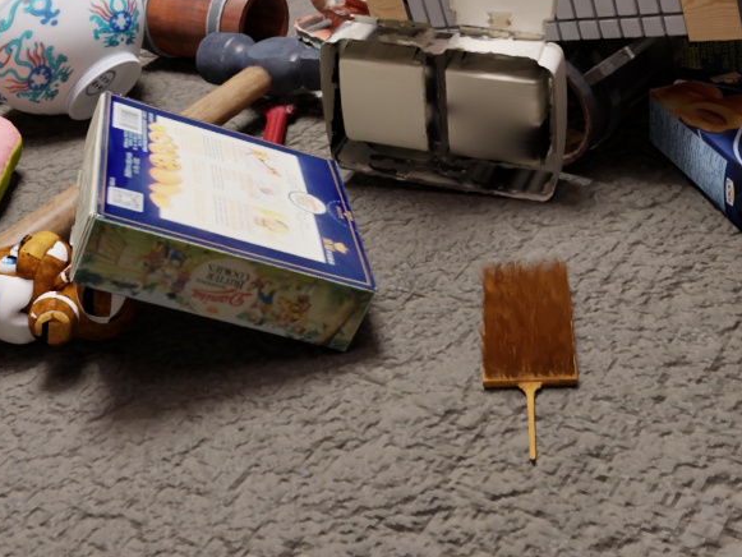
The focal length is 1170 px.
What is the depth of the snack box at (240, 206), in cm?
61.5
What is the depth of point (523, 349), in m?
0.540
